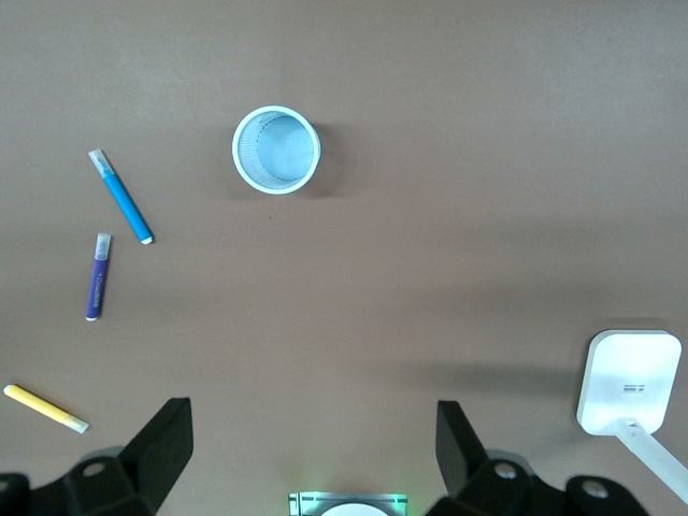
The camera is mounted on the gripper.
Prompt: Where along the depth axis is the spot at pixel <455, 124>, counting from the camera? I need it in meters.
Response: Roughly 0.510 meters.

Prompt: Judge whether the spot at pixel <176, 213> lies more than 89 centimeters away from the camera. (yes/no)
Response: No.

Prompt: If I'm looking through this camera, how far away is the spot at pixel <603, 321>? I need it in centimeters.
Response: Roughly 57.7 centimeters.

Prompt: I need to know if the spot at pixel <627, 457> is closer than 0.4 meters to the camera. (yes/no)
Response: No.

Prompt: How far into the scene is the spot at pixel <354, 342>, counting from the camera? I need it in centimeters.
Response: Roughly 59.8 centimeters.

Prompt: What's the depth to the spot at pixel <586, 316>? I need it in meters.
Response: Roughly 0.575 meters.

